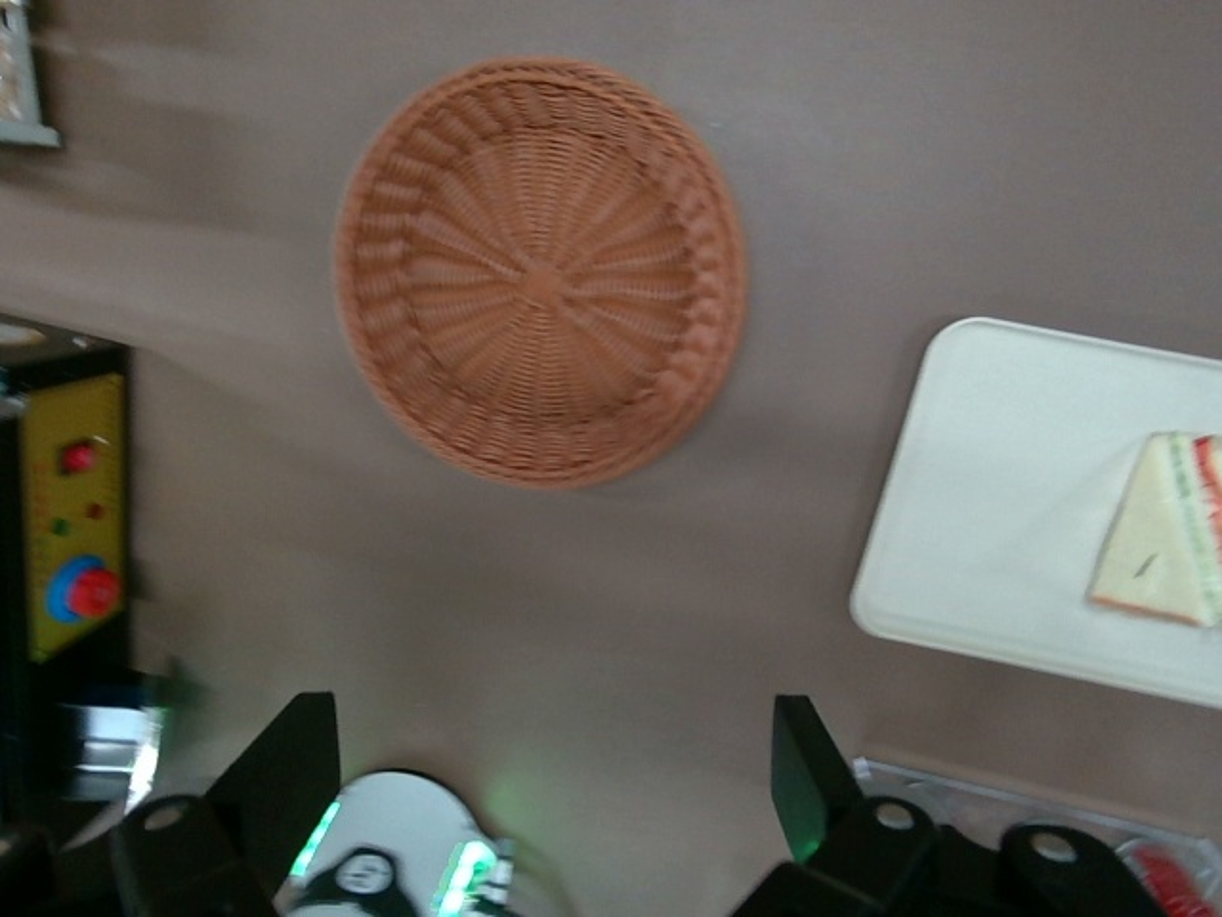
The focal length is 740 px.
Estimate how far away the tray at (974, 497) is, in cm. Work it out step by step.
True span: about 26.6 cm
Edge pixels: (1033, 667), (1098, 341)
Span in the image = sqrt((1098 - 1033)^2 + (667 - 341)^2) = 332 px
Distance = focal length * true span / span in the image = 740 * 26.6 / 332 = 59.3 cm
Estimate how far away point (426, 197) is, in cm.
54.5
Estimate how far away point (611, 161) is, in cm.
52.2
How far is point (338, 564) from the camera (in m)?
0.664
